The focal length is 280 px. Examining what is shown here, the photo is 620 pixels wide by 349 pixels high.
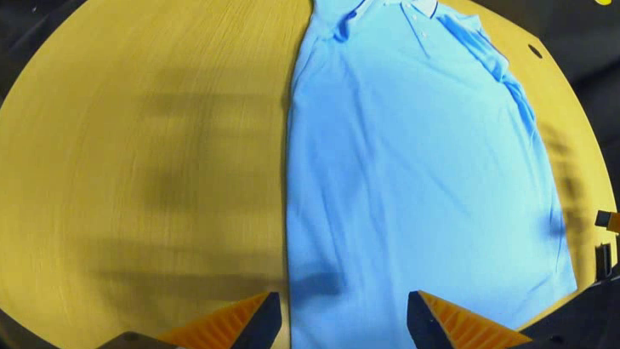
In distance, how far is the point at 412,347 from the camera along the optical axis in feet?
0.536

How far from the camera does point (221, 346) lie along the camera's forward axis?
0.274 feet

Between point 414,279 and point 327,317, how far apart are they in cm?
7.7

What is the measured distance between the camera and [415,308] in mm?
122

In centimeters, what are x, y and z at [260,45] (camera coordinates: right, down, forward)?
(-5.6, -15.2, 25.4)

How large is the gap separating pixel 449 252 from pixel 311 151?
0.152 meters

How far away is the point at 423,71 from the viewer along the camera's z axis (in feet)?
0.934

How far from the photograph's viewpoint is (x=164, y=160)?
18.9 cm

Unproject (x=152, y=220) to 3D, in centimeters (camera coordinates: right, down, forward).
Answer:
(-11.5, 3.6, 17.1)

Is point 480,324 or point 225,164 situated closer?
point 480,324

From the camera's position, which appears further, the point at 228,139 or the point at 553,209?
the point at 553,209

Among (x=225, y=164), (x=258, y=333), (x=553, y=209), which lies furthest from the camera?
(x=553, y=209)

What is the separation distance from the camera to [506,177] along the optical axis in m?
0.251

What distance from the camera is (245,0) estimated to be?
0.287 m

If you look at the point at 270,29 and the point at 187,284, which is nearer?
the point at 187,284

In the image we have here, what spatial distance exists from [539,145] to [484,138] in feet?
0.409

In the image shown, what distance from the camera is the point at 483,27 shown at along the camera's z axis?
416 millimetres

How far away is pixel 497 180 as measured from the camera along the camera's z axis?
0.808 feet

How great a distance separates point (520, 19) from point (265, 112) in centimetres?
80.7

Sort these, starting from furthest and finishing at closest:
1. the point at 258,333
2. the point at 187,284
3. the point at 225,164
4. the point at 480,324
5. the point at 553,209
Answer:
the point at 553,209 → the point at 225,164 → the point at 187,284 → the point at 258,333 → the point at 480,324

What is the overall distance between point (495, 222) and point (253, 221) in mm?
230

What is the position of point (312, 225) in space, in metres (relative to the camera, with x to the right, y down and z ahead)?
(0.001, 0.040, 0.188)

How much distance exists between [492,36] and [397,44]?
331 millimetres
